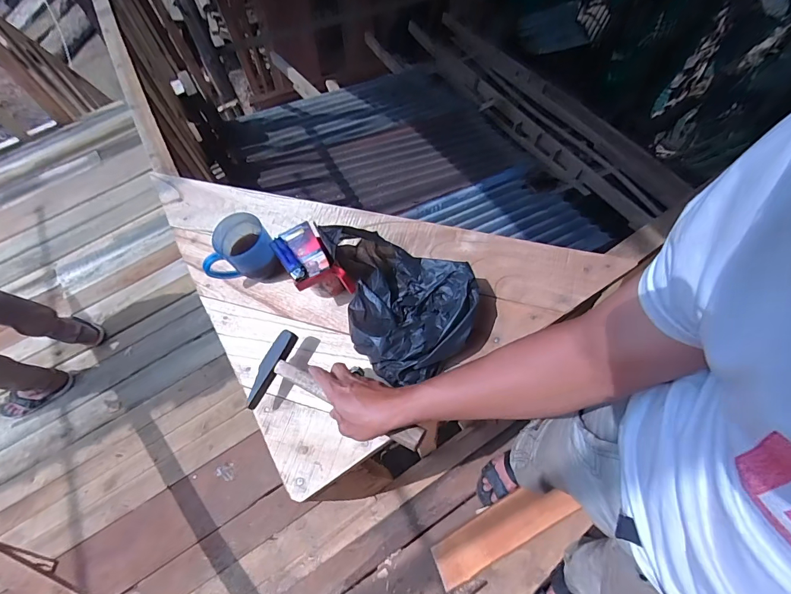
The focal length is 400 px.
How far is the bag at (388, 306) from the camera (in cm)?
57.7
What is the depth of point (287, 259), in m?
0.575
